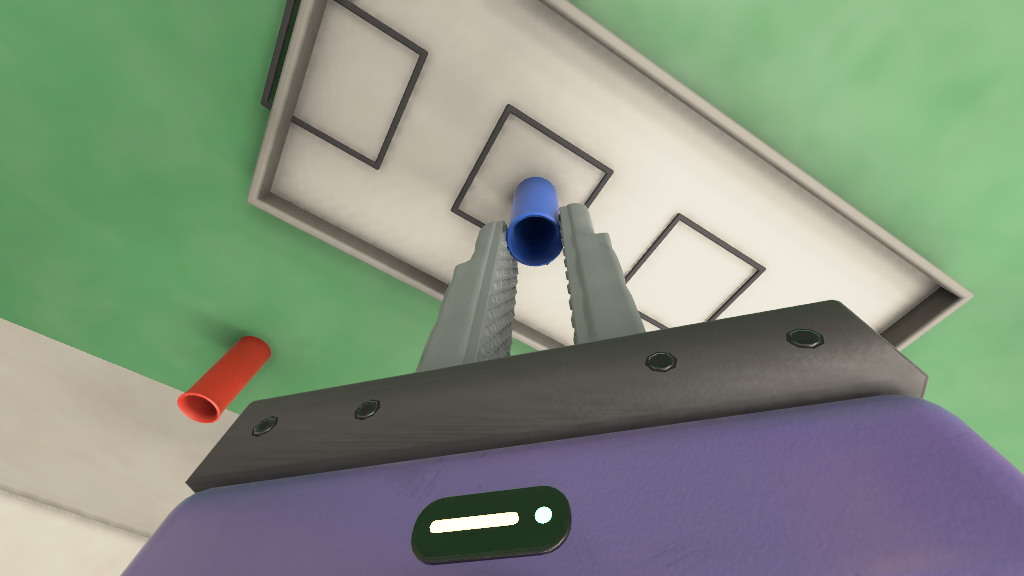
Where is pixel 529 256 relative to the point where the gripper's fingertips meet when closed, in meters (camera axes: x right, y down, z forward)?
(-0.004, 0.008, -0.006)

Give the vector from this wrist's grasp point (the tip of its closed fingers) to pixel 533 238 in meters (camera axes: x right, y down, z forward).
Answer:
(-0.001, -0.002, 0.011)

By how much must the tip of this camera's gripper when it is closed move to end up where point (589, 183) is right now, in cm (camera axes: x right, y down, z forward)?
(2.7, -3.1, 2.9)

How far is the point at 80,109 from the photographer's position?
0.216 metres

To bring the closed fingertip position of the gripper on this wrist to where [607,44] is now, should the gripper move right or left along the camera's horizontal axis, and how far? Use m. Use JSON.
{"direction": "right", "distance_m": 0.027}

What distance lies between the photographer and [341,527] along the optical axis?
0.055 meters

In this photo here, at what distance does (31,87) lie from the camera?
0.212 metres

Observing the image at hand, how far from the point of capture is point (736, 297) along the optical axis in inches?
9.34

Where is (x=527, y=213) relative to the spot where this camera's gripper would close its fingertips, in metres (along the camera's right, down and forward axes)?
(-0.005, -0.008, -0.019)

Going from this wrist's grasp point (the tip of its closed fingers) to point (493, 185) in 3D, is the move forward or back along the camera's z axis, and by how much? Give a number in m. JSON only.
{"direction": "forward", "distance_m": 0.032}

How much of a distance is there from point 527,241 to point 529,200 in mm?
19

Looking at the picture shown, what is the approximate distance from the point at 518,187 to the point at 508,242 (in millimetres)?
50

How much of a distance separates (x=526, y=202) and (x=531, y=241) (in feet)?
0.066

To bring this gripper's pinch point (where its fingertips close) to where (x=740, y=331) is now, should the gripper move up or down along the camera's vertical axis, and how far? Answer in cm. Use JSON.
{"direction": "down", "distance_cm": 2.8}

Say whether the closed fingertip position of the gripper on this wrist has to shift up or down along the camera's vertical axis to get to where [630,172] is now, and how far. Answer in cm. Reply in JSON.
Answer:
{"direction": "up", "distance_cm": 3.5}

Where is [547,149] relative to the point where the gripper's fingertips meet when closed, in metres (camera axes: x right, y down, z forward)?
(0.006, -0.046, 0.022)

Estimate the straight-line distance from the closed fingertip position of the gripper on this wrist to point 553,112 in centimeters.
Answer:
6.2

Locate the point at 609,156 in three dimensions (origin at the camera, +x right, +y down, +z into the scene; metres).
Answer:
(0.047, -0.063, 0.206)

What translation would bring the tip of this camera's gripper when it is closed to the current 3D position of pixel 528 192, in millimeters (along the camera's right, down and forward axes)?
(-4, -22, 7)

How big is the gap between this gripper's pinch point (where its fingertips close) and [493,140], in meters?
0.056
